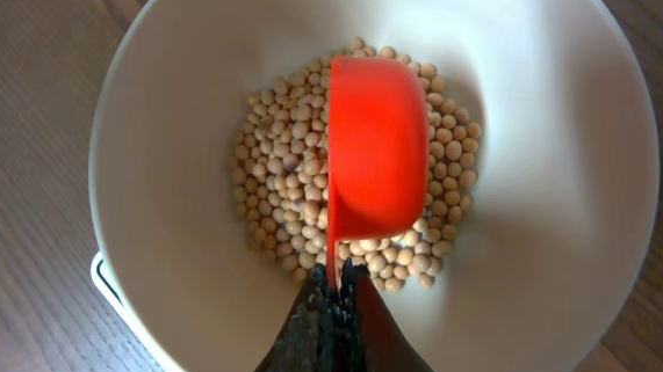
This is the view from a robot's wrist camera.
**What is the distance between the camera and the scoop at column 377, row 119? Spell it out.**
ten centimetres

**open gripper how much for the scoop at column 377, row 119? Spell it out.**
three centimetres

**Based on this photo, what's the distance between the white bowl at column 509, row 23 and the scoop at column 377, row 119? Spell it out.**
seven centimetres

